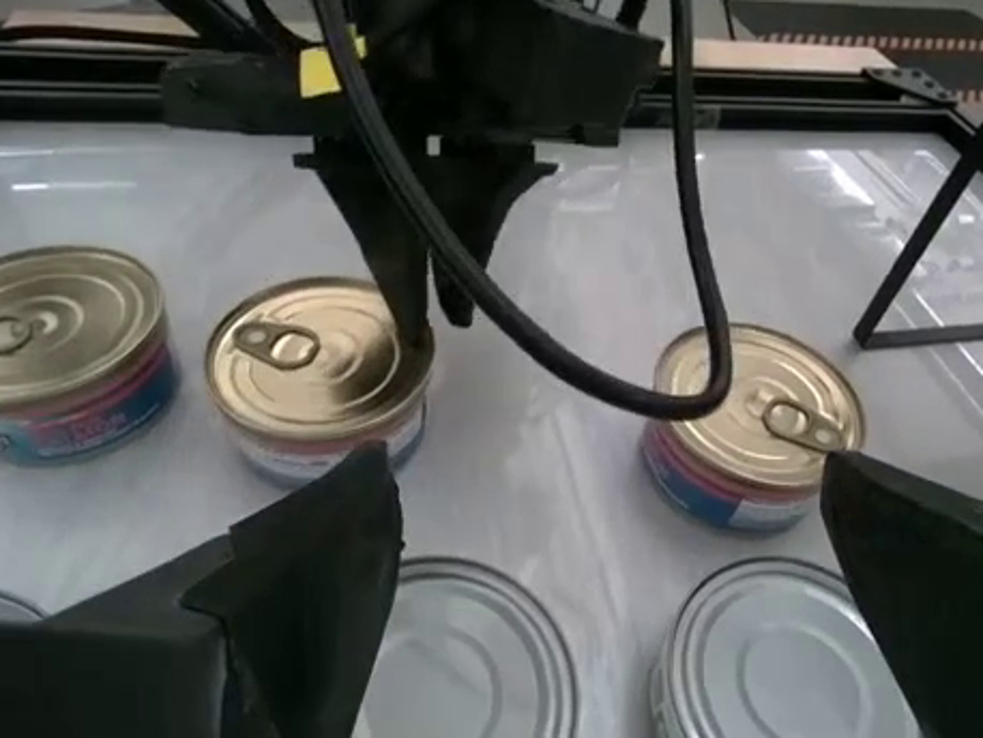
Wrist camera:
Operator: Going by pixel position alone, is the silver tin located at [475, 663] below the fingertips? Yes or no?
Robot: Yes.
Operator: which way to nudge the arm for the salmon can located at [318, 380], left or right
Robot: Left.
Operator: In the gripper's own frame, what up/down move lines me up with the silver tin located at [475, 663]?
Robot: 10.4 centimeters down.
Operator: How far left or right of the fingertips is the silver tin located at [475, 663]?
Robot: 3.6 centimeters left.
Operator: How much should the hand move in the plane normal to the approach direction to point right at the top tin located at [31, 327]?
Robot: 21.5 centimeters left, 2.7 centimeters down.
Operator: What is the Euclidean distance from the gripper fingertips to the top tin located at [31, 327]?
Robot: 26.8 centimeters.
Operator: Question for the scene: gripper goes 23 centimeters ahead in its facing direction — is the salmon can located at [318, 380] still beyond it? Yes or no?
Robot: No.
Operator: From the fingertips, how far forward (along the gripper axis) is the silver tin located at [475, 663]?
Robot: 6.7 centimeters.
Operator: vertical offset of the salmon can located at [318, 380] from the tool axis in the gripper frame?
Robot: 4.7 centimeters down.
